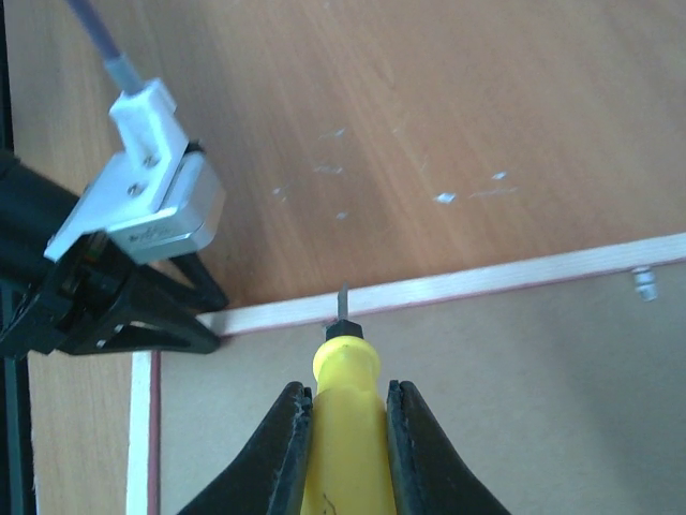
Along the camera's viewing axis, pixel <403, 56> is 323 millimeters out.
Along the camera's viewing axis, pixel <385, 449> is 64 millimeters out.
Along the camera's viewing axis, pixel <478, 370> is 241 millimeters out.
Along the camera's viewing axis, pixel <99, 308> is 202 millimeters out.
